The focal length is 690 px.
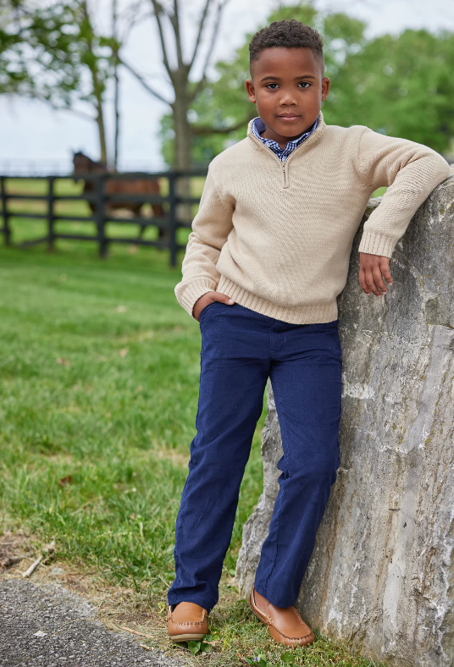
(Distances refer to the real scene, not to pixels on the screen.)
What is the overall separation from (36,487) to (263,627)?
53.9 inches

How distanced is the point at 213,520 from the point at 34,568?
0.84m

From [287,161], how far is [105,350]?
12.8 ft

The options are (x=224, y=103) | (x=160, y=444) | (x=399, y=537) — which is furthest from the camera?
(x=224, y=103)

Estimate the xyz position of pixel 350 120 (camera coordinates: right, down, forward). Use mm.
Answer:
(6068, -10489, 33906)

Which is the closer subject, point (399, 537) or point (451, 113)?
point (399, 537)

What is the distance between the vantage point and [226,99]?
32094 mm

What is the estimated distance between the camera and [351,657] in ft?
7.11

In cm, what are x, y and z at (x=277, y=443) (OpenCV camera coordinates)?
(18, 39, 243)

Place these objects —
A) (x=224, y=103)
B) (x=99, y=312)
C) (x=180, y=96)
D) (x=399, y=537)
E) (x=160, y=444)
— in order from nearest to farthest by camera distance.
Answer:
(x=399, y=537) < (x=160, y=444) < (x=99, y=312) < (x=180, y=96) < (x=224, y=103)

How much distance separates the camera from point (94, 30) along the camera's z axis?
15.6 meters

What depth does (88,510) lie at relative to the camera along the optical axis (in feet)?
10.2

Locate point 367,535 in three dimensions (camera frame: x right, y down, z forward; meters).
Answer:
(0.44, 0.63, 2.15)

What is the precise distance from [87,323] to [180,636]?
498 centimetres

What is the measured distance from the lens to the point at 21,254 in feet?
47.5

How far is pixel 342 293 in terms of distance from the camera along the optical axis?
7.57 ft

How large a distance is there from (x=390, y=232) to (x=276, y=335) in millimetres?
497

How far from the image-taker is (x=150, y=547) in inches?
109

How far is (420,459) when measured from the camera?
6.66 feet

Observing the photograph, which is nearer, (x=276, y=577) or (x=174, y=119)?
(x=276, y=577)

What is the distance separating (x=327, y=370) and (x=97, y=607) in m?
1.19

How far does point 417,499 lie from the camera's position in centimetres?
204

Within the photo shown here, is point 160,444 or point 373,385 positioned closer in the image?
point 373,385
